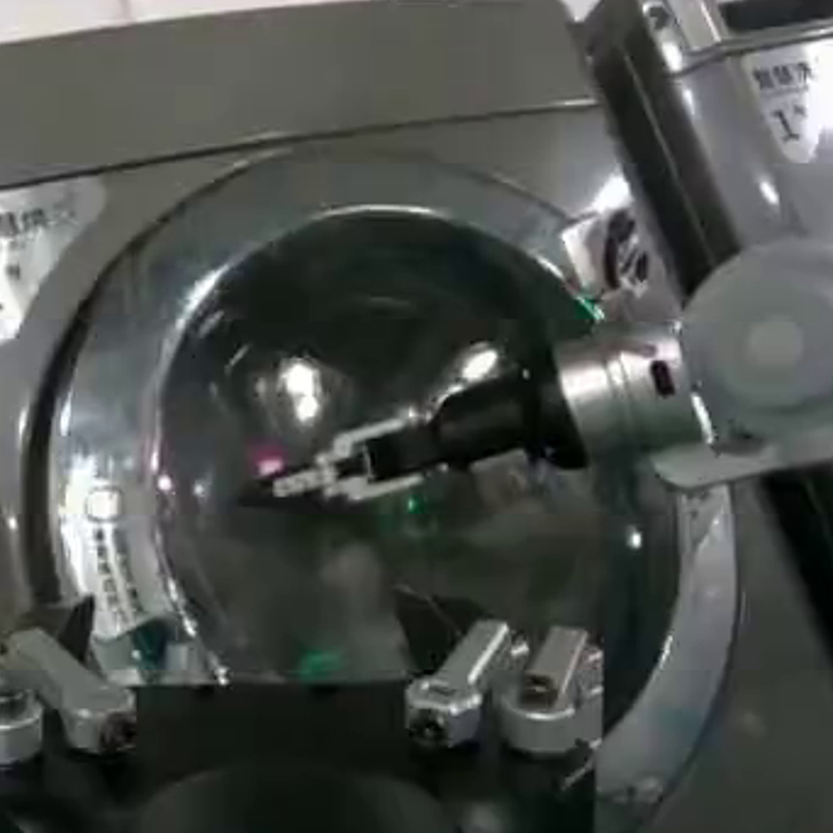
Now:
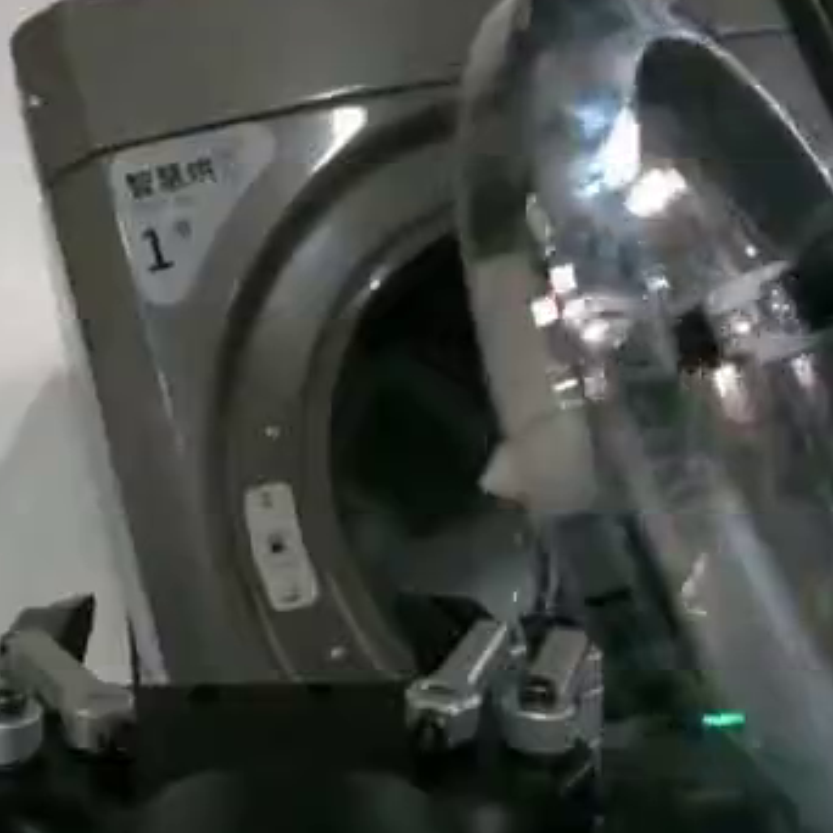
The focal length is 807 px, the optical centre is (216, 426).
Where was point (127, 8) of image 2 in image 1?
out of view
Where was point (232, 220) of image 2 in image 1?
[61, 266]
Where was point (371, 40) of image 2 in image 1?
[204, 104]
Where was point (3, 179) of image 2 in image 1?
out of view
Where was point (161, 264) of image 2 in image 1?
out of view
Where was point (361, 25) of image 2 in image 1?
[196, 90]
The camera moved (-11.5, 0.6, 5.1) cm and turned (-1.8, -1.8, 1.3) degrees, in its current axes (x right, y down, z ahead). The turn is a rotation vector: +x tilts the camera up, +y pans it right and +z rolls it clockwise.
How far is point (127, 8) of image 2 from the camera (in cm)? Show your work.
In image 1: out of view, so can't triangulate
Estimated depth ≈ 60.4 cm
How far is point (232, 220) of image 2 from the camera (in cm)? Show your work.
In image 1: (61, 266)
Lens distortion: small
Without the rotation = (61, 266) rotated by (1.8, 1.8, -1.3) degrees = (82, 244)
Parallax in x = 82 − 232 = -150 px
Pixels from centre = 82 − 216 = -134 px
Depth = (focal length × move right − pixels from centre × move ahead) ÷ parallax = (807 × (-11.5) − (-134) × 5.1) ÷ (-150) = (-9280.5 − (-683.4)) ÷ (-150) = -8597.1 ÷ (-150) = 57.3 cm
